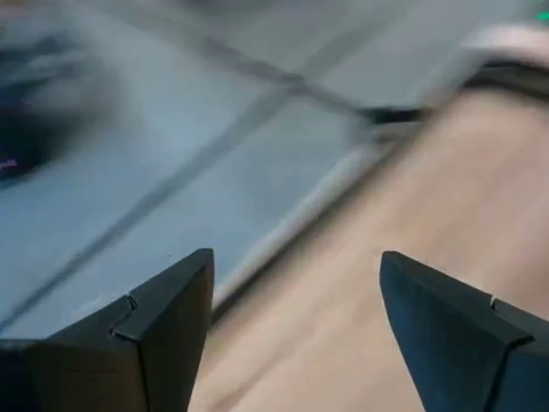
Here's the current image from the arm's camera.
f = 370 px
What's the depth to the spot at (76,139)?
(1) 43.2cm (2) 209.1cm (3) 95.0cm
(2) 209.1cm
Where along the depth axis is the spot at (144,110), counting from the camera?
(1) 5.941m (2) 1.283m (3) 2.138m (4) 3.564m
(3) 2.138m
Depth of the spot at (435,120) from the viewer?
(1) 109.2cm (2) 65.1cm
(2) 65.1cm
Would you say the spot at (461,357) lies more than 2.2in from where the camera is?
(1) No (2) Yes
(2) Yes
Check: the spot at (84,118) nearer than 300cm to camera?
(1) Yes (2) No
(1) Yes
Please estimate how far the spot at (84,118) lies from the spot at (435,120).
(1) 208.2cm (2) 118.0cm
(1) 208.2cm
